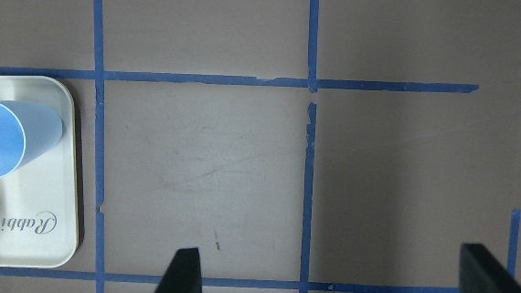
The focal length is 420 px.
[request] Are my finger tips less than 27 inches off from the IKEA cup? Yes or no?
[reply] Yes.
